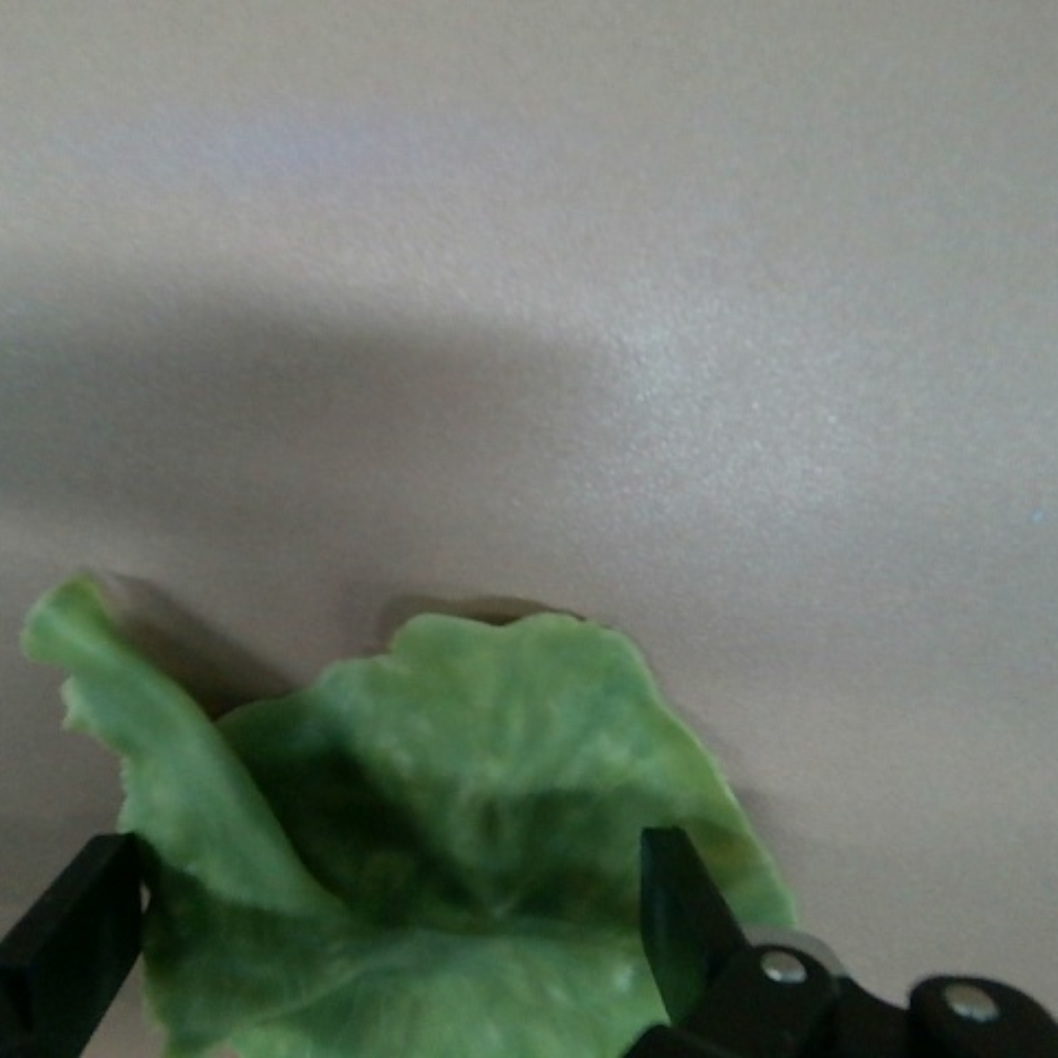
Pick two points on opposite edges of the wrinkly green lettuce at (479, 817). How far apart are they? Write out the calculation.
Physical span ~ 9.9 cm
Edge pixels: (122, 817), (741, 817)
Span in pixels = 741 - 122 = 619 px
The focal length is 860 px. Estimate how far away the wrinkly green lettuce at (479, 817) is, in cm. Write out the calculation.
Depth = focal length * physical span / span in pixels = 860 * 9.9 / 619 = 13.8 cm
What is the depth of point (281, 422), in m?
0.14
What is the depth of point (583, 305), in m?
0.13
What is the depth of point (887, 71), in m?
0.13
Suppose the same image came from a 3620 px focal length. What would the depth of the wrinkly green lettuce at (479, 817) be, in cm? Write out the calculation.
Depth = focal length * physical span / span in pixels = 3620 * 9.9 / 619 = 57.9 cm
